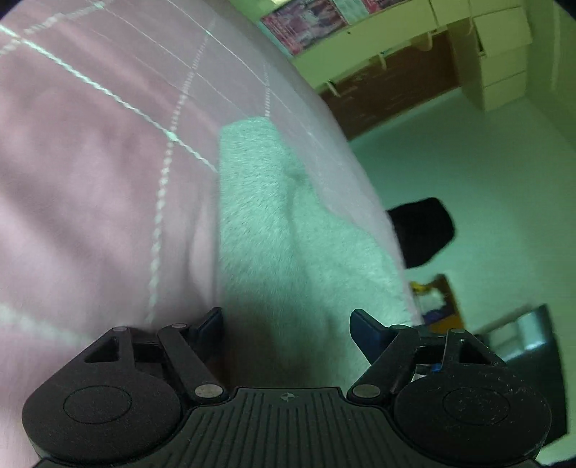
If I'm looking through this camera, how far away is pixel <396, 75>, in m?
Depth: 2.297 m.
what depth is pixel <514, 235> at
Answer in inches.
The depth is 80.1 in.
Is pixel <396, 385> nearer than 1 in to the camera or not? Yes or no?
no
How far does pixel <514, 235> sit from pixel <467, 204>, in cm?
It comes to 64.7 cm.
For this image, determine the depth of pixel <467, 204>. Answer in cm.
Close to 239.7 cm.
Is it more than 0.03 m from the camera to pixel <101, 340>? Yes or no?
yes
